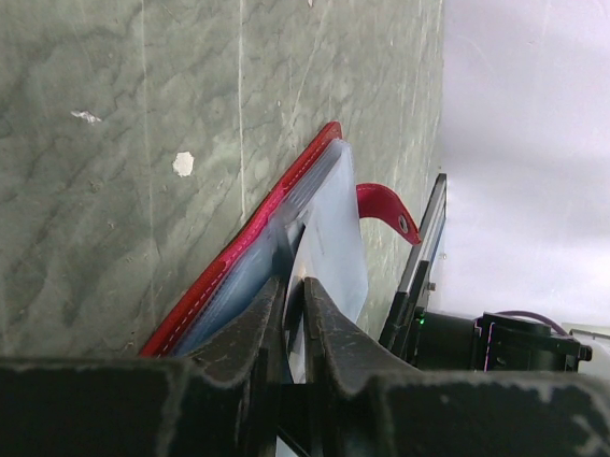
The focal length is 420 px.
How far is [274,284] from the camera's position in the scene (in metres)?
0.129

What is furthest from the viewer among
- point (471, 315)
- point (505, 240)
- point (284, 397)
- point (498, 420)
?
point (471, 315)

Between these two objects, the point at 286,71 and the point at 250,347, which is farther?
the point at 286,71

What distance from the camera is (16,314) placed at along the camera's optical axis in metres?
0.072

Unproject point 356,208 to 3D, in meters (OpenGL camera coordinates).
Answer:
(0.025, 0.010, -0.202)

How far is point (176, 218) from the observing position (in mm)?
108

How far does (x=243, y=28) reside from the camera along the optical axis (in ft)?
0.414

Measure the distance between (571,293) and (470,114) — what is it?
33.6 centimetres

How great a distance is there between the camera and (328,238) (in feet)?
0.565

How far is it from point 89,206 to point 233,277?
0.168 feet

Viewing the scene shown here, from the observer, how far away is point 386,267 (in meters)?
0.338

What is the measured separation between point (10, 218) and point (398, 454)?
71 mm

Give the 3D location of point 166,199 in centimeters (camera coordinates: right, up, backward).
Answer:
(-3.4, 0.7, -10.4)

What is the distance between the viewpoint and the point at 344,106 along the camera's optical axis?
21.3 cm

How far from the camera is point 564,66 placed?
1.645 ft

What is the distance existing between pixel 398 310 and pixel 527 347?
111 millimetres

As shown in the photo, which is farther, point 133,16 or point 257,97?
point 257,97

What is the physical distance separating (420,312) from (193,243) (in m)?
0.357

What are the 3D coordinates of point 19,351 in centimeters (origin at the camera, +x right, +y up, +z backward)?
(-5.1, -2.2, -7.4)

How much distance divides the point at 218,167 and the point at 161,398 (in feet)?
0.308

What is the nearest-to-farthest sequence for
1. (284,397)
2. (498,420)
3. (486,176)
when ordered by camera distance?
(498,420), (284,397), (486,176)

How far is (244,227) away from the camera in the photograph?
0.138 meters

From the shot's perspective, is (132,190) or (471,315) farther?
(471,315)
